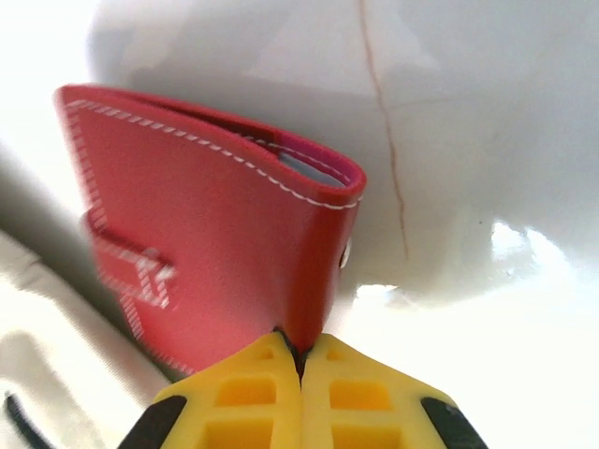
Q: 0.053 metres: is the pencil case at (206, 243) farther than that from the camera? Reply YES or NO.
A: YES.
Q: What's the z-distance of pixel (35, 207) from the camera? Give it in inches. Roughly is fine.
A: About 6 inches.
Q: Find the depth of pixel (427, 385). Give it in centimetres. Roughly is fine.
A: About 7 centimetres.
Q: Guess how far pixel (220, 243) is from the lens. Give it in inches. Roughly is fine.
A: About 3 inches.
